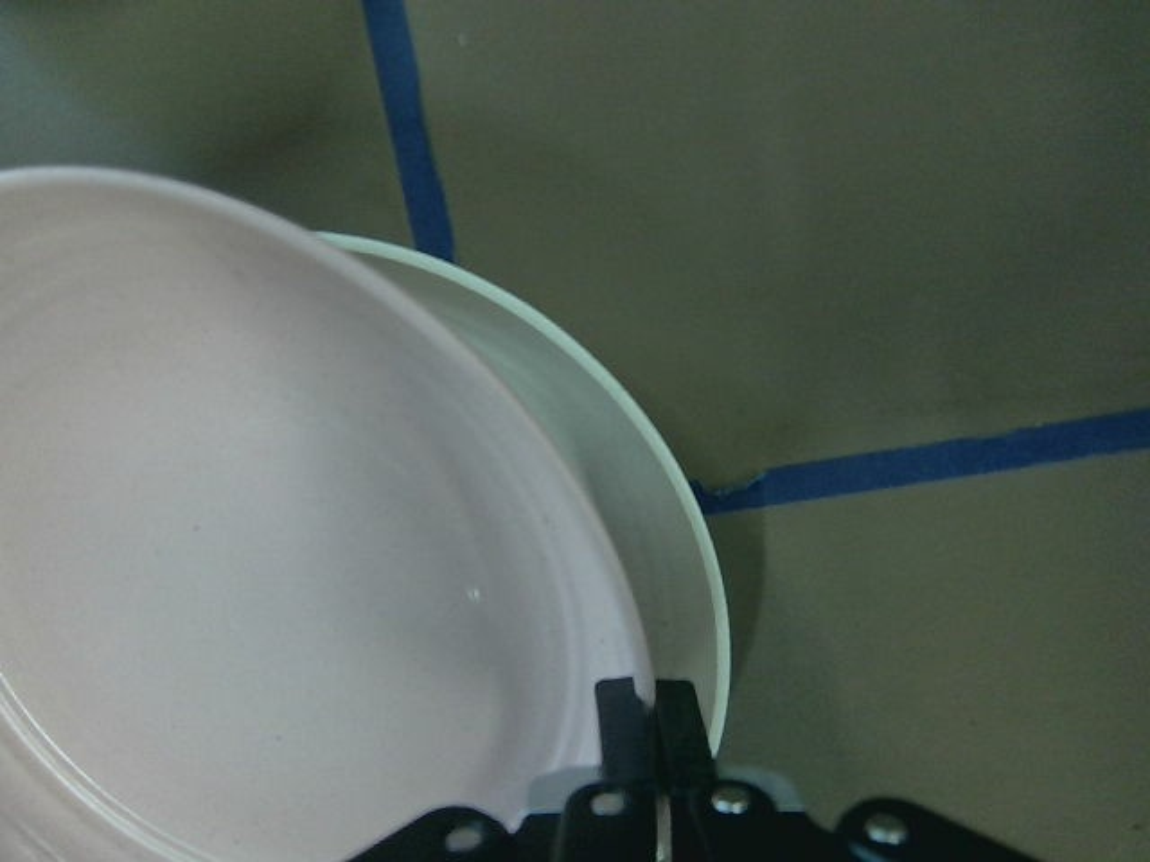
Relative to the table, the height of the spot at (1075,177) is 0.000 m.
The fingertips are 0.063 m off the table.
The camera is 0.207 m above the table.
